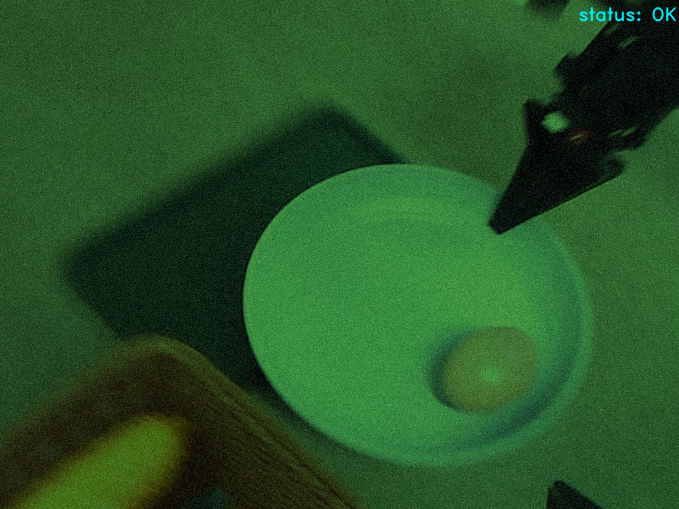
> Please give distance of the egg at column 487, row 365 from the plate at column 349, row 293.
It comes to 0.106 m.
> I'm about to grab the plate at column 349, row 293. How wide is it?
I'd say 0.219 m.
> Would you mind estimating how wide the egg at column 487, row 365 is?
The egg at column 487, row 365: about 0.063 m.
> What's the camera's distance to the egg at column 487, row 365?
About 0.432 m.
